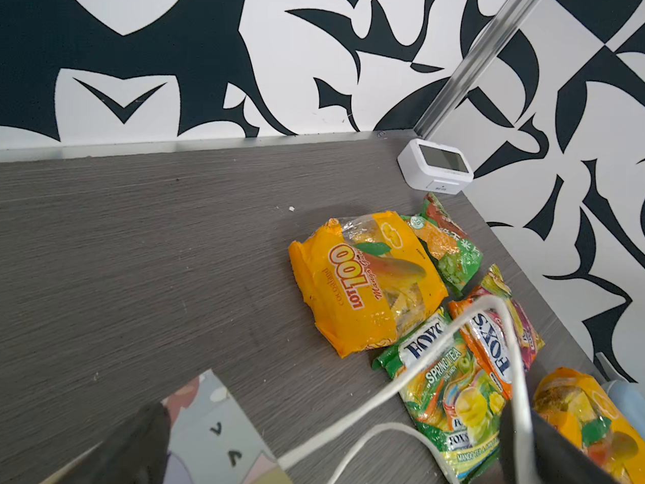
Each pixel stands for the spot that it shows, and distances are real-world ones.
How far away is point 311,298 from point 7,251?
0.269m

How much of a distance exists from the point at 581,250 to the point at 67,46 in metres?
0.774

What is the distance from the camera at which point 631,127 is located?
51.0cm

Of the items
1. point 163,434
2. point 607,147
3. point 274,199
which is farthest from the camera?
point 607,147

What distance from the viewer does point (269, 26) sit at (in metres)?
0.399

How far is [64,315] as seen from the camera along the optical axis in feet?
0.936

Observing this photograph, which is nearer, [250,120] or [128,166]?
[128,166]

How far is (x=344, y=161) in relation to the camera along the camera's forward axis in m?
0.558

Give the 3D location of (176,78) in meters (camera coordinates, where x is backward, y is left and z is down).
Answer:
(-0.391, 0.167, -0.177)

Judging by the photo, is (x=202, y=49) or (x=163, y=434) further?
(x=202, y=49)

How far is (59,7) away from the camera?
0.289 m

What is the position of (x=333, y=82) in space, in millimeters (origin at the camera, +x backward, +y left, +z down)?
(-522, -18, -234)

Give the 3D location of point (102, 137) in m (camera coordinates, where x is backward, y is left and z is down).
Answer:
(-0.399, 0.256, -0.115)

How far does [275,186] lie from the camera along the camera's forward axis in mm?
463

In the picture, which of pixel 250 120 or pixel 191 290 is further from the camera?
pixel 250 120

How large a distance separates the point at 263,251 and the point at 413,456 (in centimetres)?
25.6

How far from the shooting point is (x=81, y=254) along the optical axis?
315 mm

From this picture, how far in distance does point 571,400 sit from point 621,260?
0.295 metres

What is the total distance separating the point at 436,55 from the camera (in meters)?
0.601

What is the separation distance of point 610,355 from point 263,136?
694 mm

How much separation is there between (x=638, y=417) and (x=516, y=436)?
58.3 cm

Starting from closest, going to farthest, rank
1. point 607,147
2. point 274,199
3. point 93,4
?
point 93,4 < point 274,199 < point 607,147

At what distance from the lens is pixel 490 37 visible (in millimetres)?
614
